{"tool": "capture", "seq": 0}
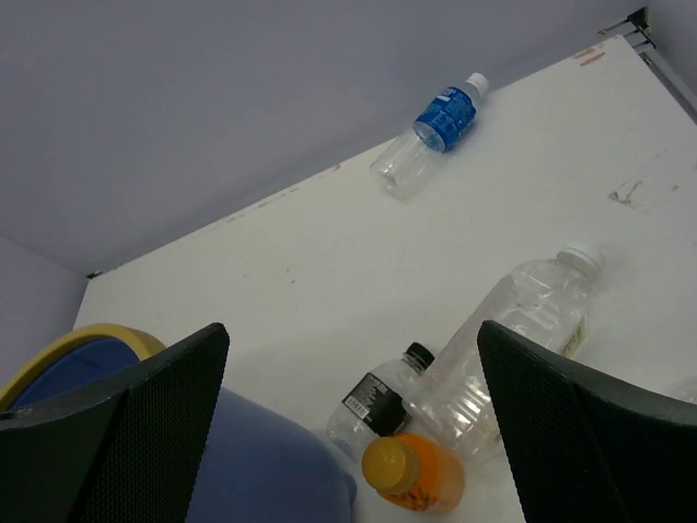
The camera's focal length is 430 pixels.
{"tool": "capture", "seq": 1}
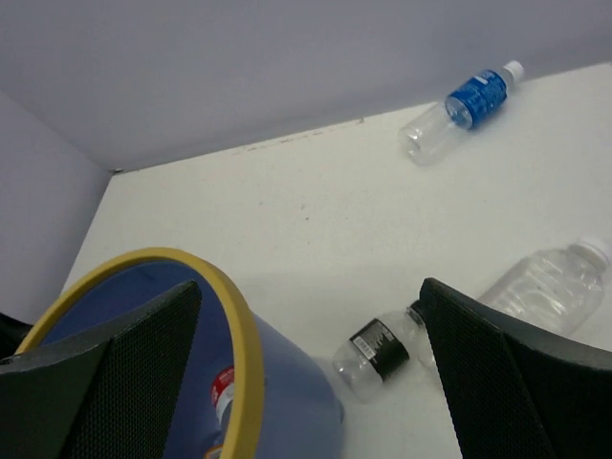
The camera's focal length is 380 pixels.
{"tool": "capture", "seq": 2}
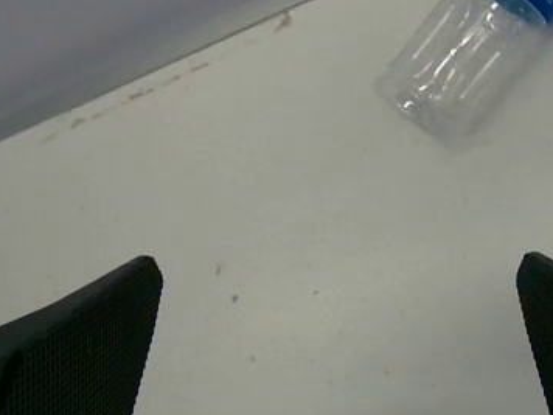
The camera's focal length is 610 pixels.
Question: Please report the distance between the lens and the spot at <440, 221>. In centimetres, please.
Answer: I'd say 39.5 centimetres.

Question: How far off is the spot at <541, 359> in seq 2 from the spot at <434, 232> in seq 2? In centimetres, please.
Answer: It comes to 27.2 centimetres.

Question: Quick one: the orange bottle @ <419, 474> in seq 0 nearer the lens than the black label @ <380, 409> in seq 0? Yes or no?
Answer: Yes

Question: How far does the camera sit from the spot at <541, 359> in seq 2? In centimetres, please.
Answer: I'd say 12.9 centimetres.

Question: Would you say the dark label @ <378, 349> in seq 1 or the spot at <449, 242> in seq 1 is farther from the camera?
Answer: The spot at <449, 242> in seq 1, by depth.

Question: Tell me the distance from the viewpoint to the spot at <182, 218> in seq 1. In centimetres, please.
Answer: 76.1 centimetres from the camera.

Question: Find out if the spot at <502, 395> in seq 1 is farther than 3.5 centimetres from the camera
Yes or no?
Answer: Yes

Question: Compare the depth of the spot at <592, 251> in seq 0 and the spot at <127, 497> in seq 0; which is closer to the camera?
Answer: The spot at <127, 497> in seq 0 sits closer.

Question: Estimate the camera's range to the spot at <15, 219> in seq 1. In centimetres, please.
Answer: 77.6 centimetres from the camera.

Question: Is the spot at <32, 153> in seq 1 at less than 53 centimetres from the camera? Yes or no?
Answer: No

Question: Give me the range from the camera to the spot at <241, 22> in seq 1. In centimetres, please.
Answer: Somewhere near 59.7 centimetres.

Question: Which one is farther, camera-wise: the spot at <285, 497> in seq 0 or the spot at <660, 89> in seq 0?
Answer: Probably the spot at <660, 89> in seq 0.

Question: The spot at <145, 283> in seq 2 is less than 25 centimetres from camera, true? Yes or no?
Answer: Yes

